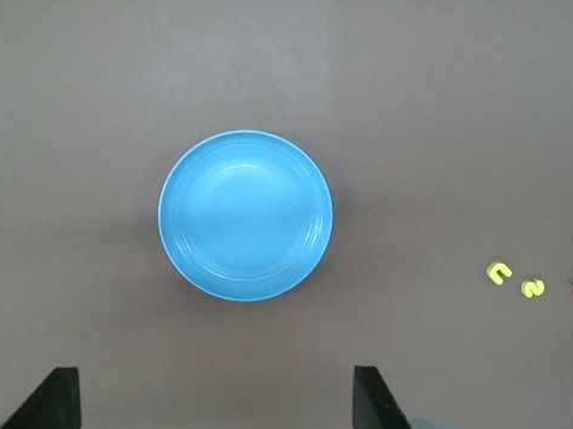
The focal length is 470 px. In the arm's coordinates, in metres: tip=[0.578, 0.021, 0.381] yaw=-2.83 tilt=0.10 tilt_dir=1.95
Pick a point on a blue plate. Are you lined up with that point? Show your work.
Blue plate: at (245, 205)
Spot straight below the gripper: (236, 193)
Error right in the picture ~ 0.010 m
Error up in the picture ~ -0.015 m
Picture right, in the arm's axes = (cos(yaw), sin(yaw)) = (cos(-2.83), sin(-2.83)) = (-0.952, -0.307)
Picture up, in the arm's axes = (-sin(yaw), cos(yaw)) = (0.307, -0.952)
Move = error right * picture right + error up * picture up = 0.010 * (-0.952, -0.307) + (-0.015) * (0.307, -0.952) = (-0.014, 0.011) m
Goal = tip + move = (0.578, 0.021) + (-0.014, 0.011) = (0.564, 0.032) m
Length of the move = sqrt((-0.014)**2 + 0.011**2) = 0.018 m
Lined up (within 0.02 m)? 0.018 < 0.02, so yes
